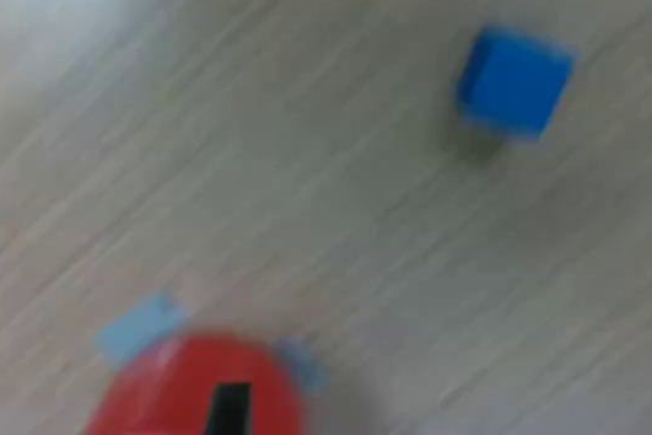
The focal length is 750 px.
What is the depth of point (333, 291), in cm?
28.2
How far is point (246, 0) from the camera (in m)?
0.255
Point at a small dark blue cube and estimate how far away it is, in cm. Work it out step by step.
Location: (516, 75)
Edge pixels: (495, 128), (531, 37)
Apparent size = sqrt((531 - 495)^2 + (128 - 37)^2) = 98 px
Actual size: about 3.0 cm
Depth = focal length * actual size / apparent size = 750 * 3.0 / 98 = 23.0 cm
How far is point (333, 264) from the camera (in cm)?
27.9
